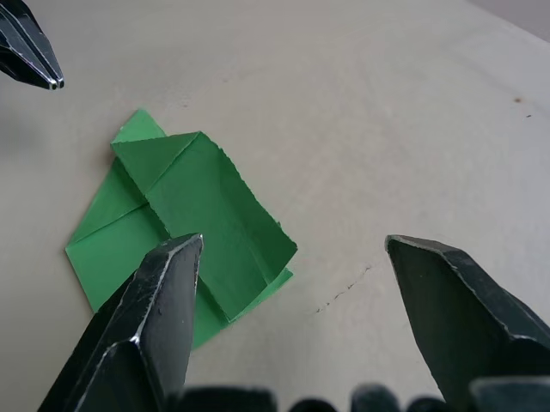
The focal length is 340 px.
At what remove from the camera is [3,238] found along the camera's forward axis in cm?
16.4

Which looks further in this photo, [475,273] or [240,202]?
[240,202]

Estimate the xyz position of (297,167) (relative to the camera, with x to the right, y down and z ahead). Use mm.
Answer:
(12, -19, 181)

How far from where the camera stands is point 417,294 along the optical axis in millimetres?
87

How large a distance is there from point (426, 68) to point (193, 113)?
0.155 metres

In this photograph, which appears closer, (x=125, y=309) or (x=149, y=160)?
(x=125, y=309)

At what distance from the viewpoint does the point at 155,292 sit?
66 mm

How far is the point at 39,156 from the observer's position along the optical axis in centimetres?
19.8

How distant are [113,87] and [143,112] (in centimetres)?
5.3

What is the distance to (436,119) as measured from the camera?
0.195 meters

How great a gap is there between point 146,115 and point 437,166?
6.68 inches

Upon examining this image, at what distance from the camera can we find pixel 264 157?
186 millimetres

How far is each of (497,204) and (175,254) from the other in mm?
157

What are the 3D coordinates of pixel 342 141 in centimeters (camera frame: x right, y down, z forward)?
(3.8, -3.5, 19.0)

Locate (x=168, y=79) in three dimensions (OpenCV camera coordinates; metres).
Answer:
(-0.074, -0.086, 0.230)

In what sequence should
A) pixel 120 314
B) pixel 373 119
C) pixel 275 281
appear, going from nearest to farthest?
pixel 120 314, pixel 275 281, pixel 373 119

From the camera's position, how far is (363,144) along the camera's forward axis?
18.8 centimetres

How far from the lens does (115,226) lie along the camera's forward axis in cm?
16.3

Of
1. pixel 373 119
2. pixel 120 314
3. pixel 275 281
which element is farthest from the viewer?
pixel 373 119

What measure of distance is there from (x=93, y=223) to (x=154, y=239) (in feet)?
0.111

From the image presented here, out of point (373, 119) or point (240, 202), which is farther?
point (373, 119)

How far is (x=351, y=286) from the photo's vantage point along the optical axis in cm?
14.7

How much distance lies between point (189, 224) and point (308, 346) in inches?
2.92
